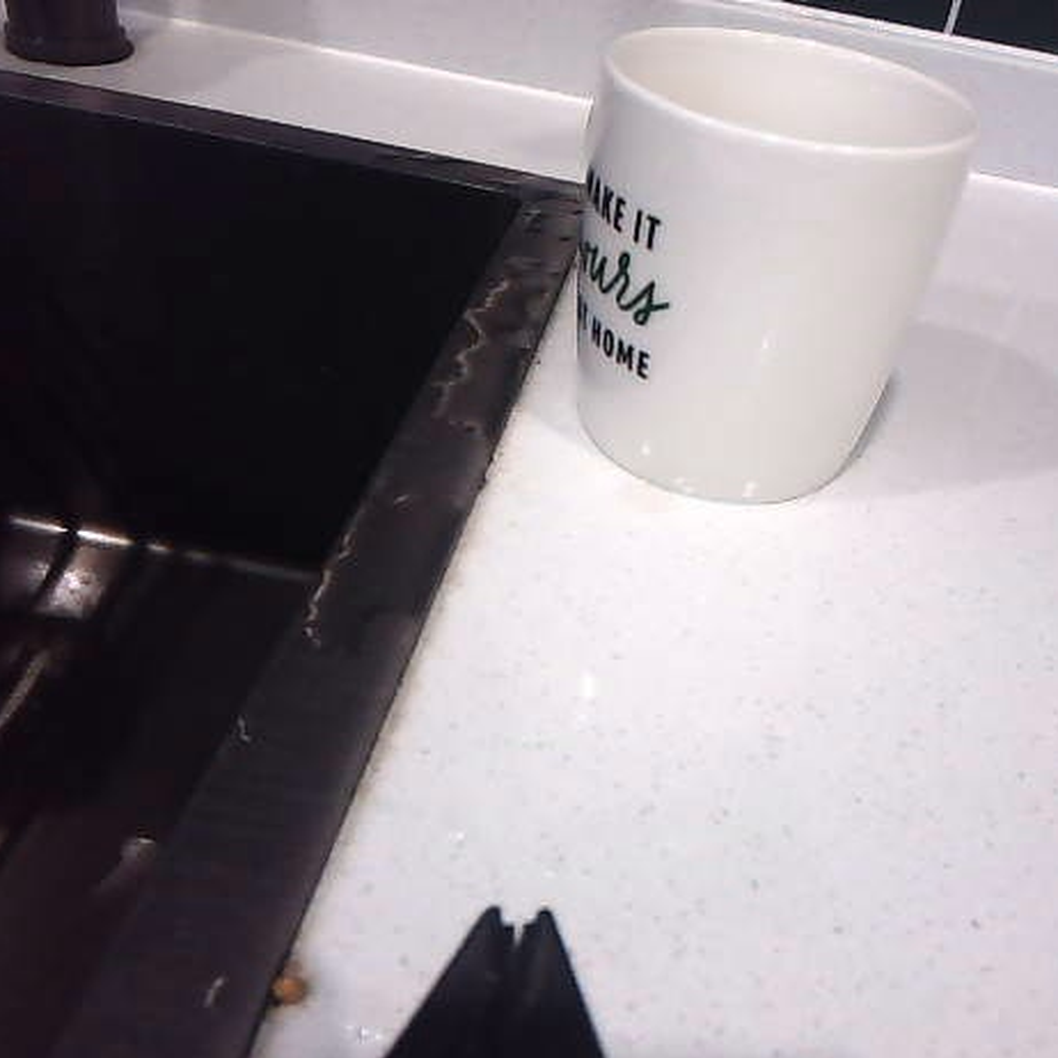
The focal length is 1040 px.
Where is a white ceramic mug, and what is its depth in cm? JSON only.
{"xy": [779, 177], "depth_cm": 21.0}
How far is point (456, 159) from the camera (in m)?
0.403
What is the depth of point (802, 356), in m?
0.238
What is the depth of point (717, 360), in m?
0.238
